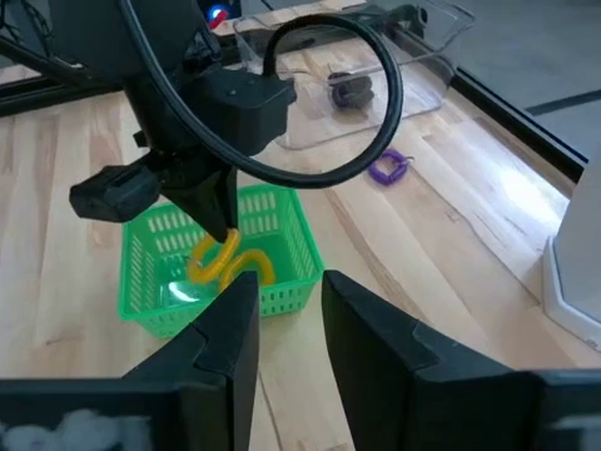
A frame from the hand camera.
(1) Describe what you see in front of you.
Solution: A wooden tabletop holds a green plastic basket with yellow, curved items in it, and another black robot arm is reaching into the basket. Further back there is a clear plastic container with a dark object in it, and a small purple ring-shaped item lies on the table nearby. Your own black gripper fingers are visible at the bottom of the view.
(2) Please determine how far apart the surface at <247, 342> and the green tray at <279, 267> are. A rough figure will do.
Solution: My estimate is 30 cm.
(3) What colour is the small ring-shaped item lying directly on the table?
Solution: It's purple.
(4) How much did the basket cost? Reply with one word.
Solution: Unknown
